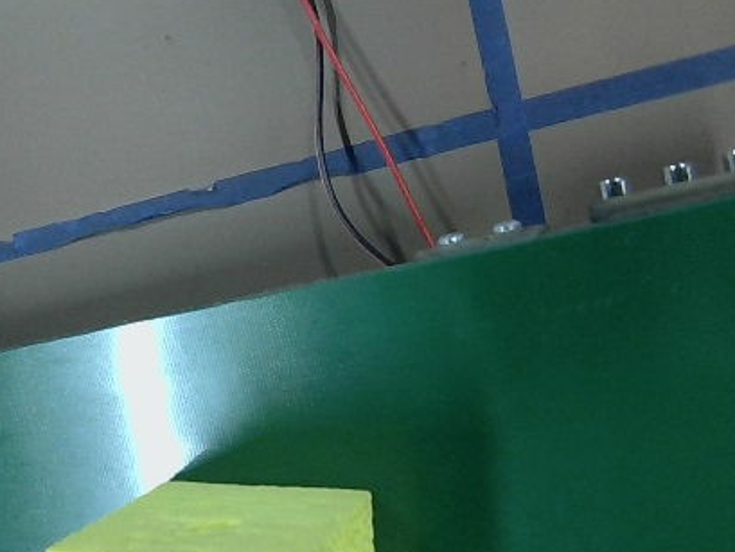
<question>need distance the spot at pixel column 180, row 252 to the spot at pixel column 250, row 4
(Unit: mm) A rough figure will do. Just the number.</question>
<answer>91</answer>
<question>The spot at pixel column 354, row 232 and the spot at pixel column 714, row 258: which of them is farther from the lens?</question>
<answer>spot at pixel column 354, row 232</answer>
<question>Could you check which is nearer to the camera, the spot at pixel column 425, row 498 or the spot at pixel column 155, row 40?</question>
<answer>spot at pixel column 425, row 498</answer>
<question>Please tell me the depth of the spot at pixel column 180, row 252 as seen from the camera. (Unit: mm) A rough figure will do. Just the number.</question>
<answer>305</answer>
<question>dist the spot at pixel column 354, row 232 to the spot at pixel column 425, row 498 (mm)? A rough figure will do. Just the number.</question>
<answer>93</answer>
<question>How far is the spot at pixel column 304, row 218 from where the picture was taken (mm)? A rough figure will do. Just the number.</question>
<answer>294</answer>
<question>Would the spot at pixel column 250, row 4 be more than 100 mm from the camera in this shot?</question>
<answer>yep</answer>
